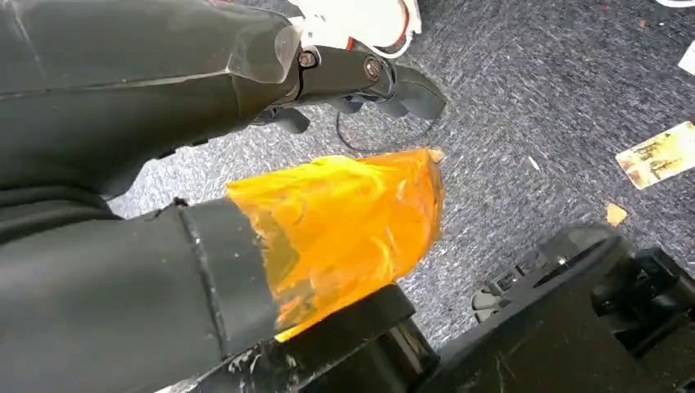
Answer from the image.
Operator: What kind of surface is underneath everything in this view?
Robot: It is a grey, speckled carpeted floor.
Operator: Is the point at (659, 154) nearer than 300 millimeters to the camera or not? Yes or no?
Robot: No
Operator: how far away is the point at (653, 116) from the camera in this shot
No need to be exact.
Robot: ~481 millimeters
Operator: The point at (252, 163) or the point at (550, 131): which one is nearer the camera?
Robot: The point at (550, 131)
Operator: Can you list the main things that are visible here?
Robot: There are black robotic parts, some wrapped in orange tape, along with a thin dark cable, a white object with red trim, a small printed card or piece of paper, and a few scraps.
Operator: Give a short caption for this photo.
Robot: Black robot parts with orange tape above a littered carpet
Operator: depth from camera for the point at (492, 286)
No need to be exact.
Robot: ~585 millimeters
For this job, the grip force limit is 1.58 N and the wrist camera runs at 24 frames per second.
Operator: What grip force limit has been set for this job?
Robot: The grip force limit is 1.58 N.
